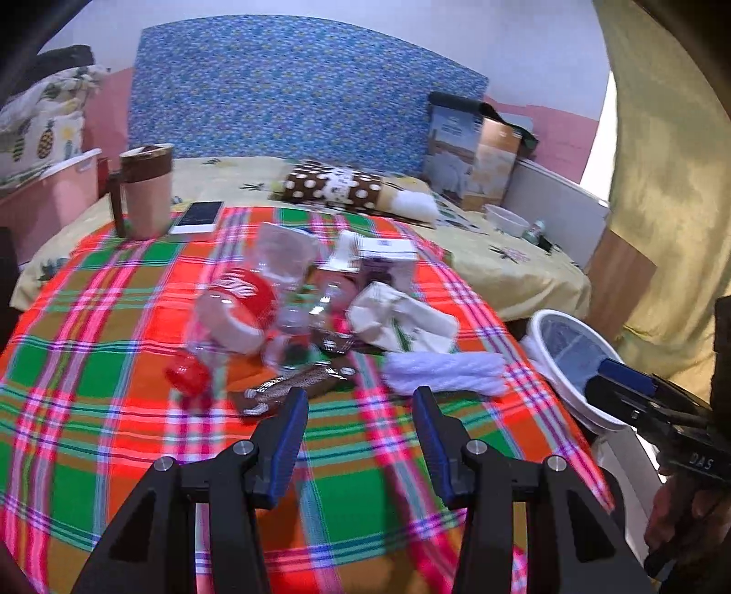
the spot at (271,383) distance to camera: 18.7 centimetres
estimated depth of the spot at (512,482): 6.3 centimetres
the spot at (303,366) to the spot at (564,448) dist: 24.5 centimetres
